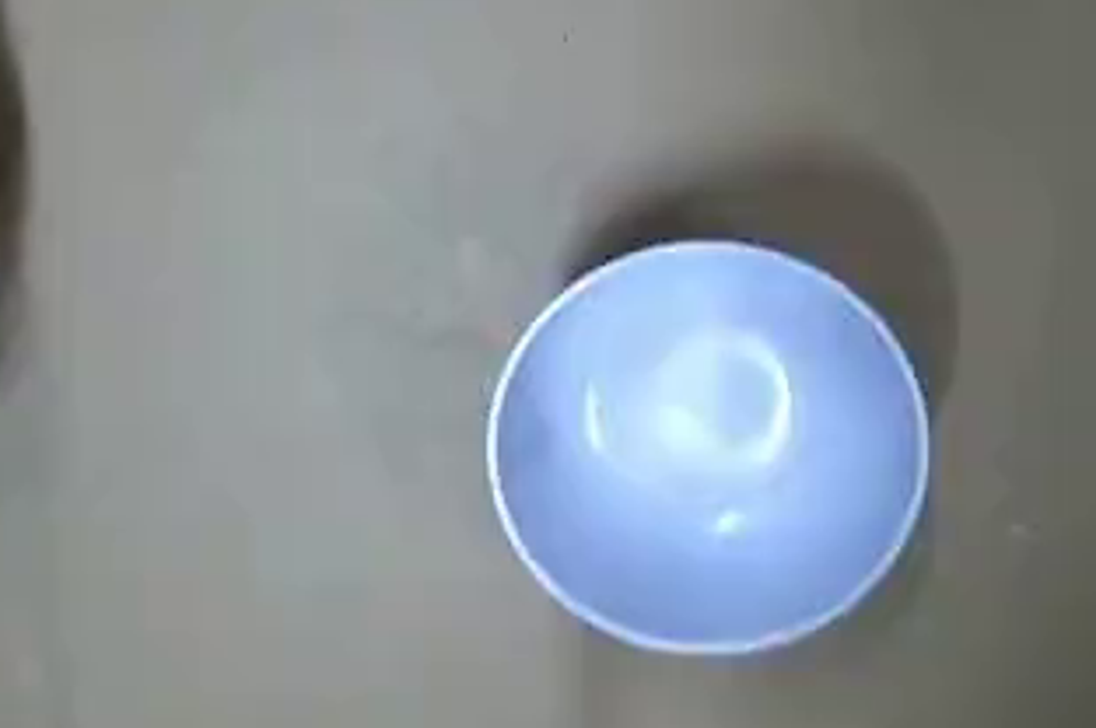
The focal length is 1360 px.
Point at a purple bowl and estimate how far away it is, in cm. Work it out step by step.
Location: (712, 446)
Opposite edges: (484, 449), (929, 449)
Apparent span = 929 − 484 = 445 px
Actual span ≈ 13.8 cm
Distance from the camera = focal length × actual span ÷ apparent span = 1360 × 13.8 ÷ 445 = 42.2 cm
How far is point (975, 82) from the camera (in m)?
0.44
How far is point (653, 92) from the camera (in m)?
0.44
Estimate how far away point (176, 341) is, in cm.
47.4
